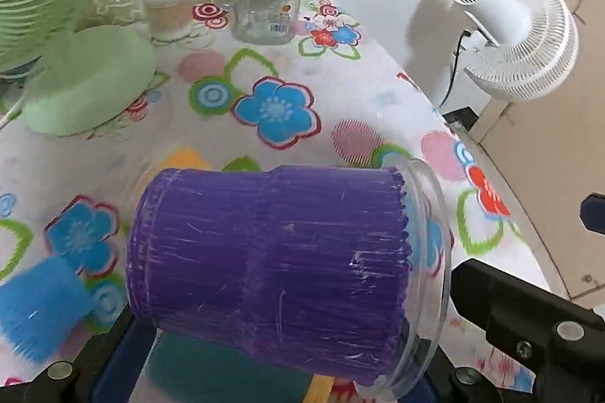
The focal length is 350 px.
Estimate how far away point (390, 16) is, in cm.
61.0
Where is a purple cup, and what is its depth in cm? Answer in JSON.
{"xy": [284, 264], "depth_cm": 7.8}
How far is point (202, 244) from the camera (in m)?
0.08
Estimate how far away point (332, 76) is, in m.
0.37
